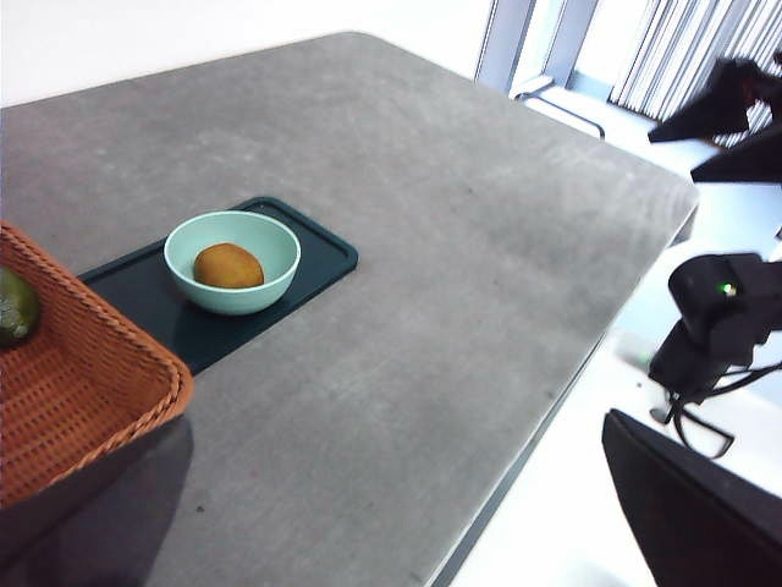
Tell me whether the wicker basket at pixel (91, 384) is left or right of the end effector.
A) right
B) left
B
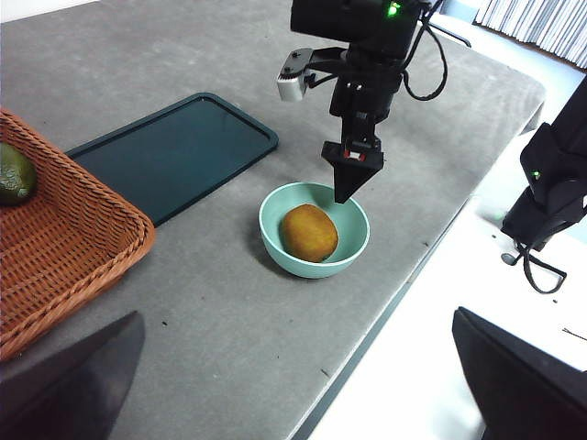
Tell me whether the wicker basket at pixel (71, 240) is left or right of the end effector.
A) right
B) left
B
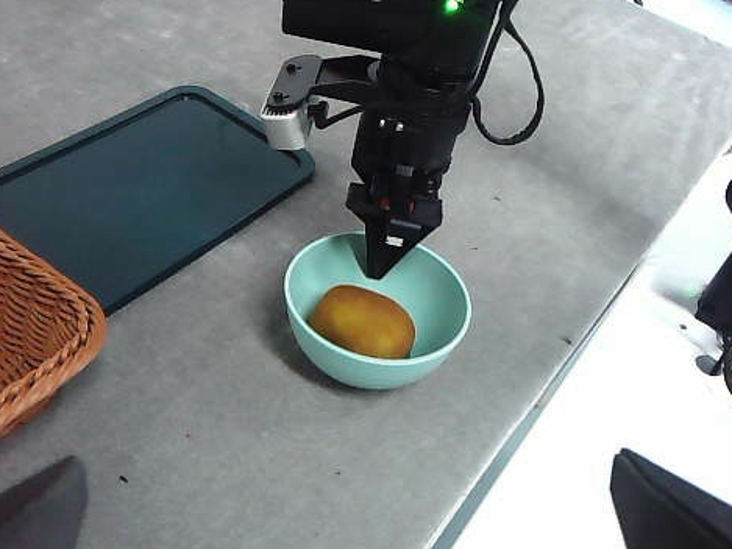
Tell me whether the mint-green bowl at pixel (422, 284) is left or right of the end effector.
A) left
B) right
B
